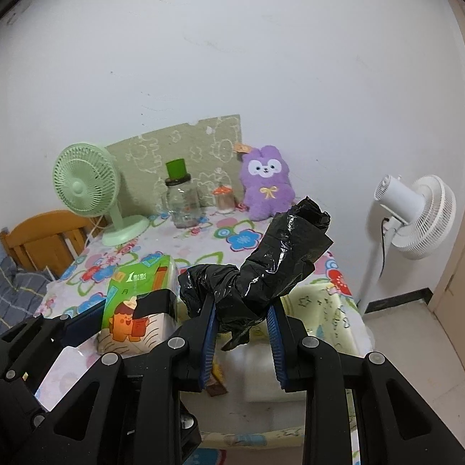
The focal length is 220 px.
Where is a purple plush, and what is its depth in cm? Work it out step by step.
Location: (268, 196)
Edge pixels: (244, 187), (288, 177)
Apparent size = √((288 - 244)² + (187 - 177)²) = 45 px
Actual size ≈ 12.1 cm
Distance from the camera = focal length × actual size / apparent size = 220 × 12.1 / 45 = 59.2 cm
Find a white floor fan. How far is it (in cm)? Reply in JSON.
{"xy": [423, 209], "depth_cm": 48.2}
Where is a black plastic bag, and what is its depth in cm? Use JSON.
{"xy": [294, 241], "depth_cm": 9.9}
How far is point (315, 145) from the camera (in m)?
0.604
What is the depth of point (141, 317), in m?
0.119
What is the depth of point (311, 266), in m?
0.110
